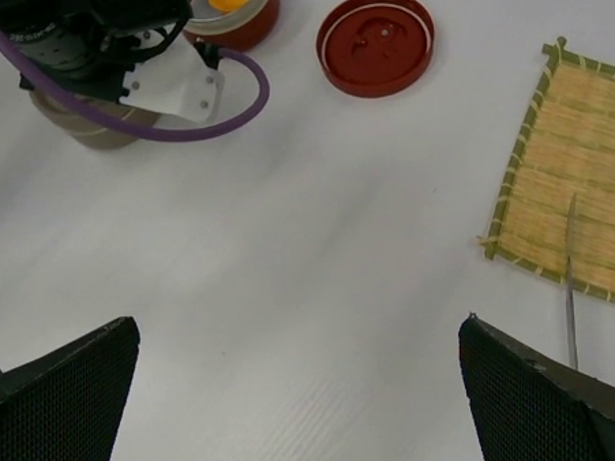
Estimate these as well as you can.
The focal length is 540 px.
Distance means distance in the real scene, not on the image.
how far is it the point at <81, 134> to the point at <596, 11>
Reply in plain English.

The direct distance between the point at <81, 134> and the point at <596, 11> works out to 51.6cm.

Depth of the point at <349, 0> from the viewer? Reply in plain English.

From the lens, the point at <349, 0> is about 55.7cm away.

I need the actual distance from the point at <469, 12> to the point at <104, 360>, not the on-screen one. Reply in plain English.

Going straight from the point at <469, 12> to the point at <104, 360> covers 53.1cm.

Estimate the camera's range to the point at <191, 78>. Reply in plain English.

The point at <191, 78> is at a depth of 40.3cm.

How far from the camera would you say the point at <469, 12> is? Reply in plain English.

The range from the camera to the point at <469, 12> is 54.2cm.

In terms of distance from the camera, by what margin does the point at <596, 11> exceed the point at <104, 360>? Reply in plain English.

Along the depth axis, the point at <596, 11> lies beyond the point at <104, 360> by 39.0cm.

What distance is the point at <533, 135> from the camera at? Reply in plain English.

From where the picture was taken, the point at <533, 135> is about 47.3cm away.

